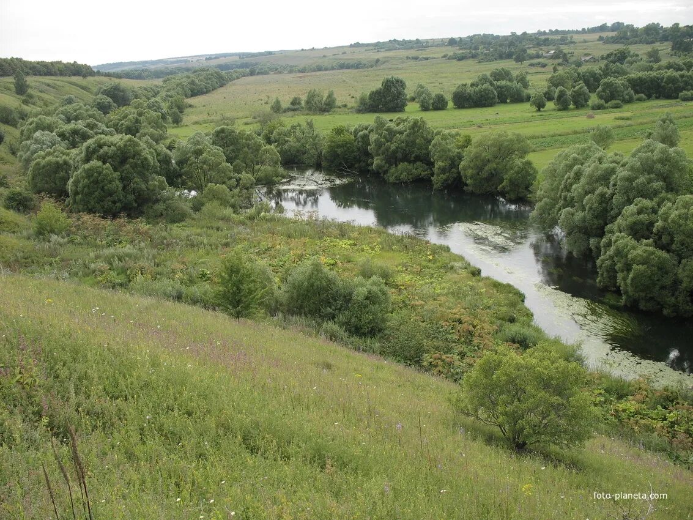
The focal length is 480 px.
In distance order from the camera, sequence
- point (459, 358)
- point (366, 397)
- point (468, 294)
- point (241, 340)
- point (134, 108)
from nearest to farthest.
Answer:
point (366, 397), point (241, 340), point (459, 358), point (468, 294), point (134, 108)

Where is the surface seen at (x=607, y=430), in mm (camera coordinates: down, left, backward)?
(5291, -8113, -14828)

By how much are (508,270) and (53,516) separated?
1205 inches

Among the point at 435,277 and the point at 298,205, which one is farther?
the point at 298,205

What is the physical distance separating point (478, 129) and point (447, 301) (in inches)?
2027

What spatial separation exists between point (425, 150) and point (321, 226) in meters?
24.2

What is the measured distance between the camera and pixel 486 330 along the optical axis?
22266mm

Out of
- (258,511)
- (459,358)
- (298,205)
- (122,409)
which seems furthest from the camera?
(298,205)

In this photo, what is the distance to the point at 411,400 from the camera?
11.9 m

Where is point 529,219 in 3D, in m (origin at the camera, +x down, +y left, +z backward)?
(-3.67, -16.50, -43.06)

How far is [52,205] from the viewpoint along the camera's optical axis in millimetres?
34812

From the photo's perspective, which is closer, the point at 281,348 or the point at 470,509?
the point at 470,509

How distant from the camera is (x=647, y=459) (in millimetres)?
12039

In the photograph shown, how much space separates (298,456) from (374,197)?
48.9m

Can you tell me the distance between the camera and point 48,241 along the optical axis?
106 ft

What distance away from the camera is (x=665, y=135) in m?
42.8

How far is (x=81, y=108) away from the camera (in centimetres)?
6900

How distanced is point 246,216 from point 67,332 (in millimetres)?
34816

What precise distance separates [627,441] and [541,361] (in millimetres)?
6497

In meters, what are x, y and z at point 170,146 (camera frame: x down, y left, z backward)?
(-14.18, 21.94, -59.66)

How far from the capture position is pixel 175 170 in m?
49.9

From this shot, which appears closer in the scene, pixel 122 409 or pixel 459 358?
pixel 122 409

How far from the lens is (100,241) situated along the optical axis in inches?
1331
